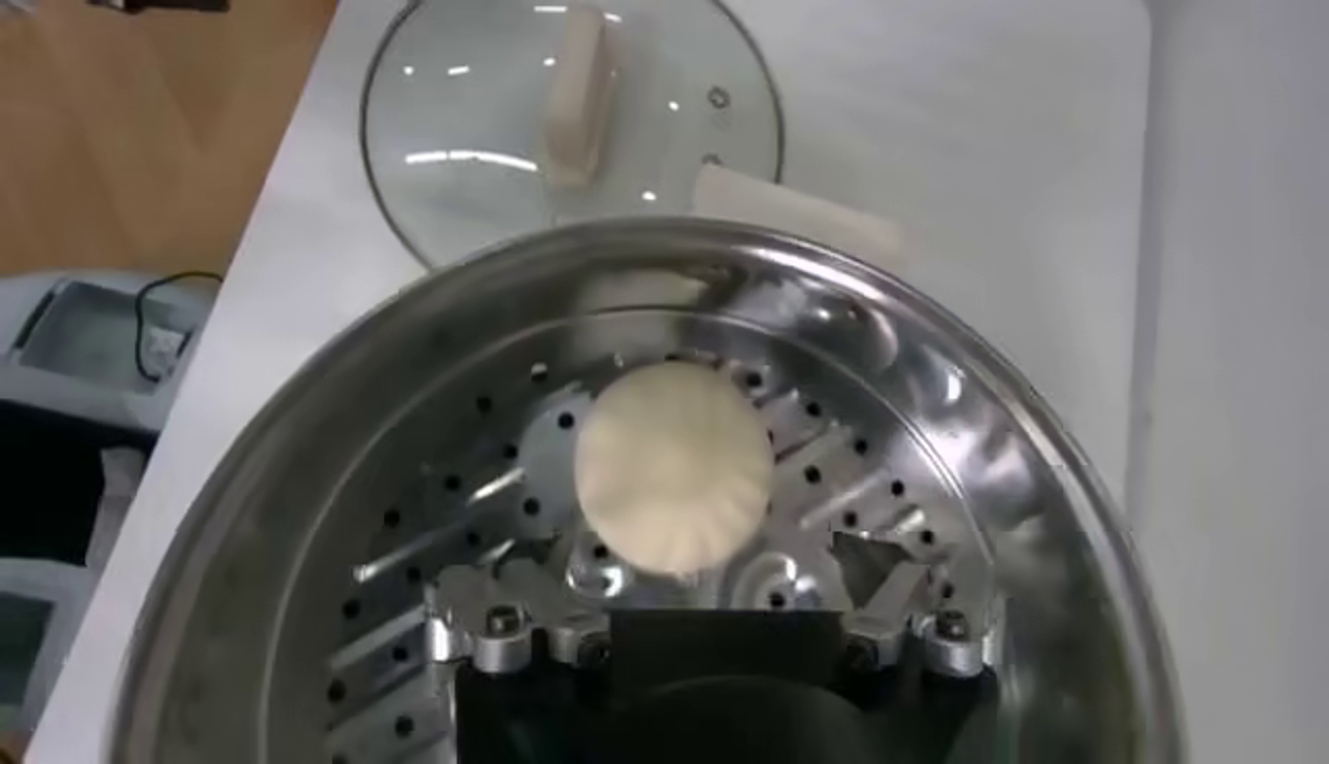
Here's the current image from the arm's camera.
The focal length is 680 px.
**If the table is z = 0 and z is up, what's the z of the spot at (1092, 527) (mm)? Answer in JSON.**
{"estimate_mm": 215}

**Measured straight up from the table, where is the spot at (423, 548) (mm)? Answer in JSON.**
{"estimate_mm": 145}

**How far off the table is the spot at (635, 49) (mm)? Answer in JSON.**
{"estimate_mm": 0}

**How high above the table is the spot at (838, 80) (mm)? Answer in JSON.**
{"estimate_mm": 0}

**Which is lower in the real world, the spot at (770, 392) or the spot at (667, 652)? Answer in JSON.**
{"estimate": "spot at (770, 392)"}

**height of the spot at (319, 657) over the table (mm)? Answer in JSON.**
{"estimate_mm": 144}

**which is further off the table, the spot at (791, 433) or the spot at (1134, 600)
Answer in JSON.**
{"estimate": "spot at (1134, 600)"}

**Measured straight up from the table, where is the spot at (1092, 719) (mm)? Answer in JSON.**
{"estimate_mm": 203}

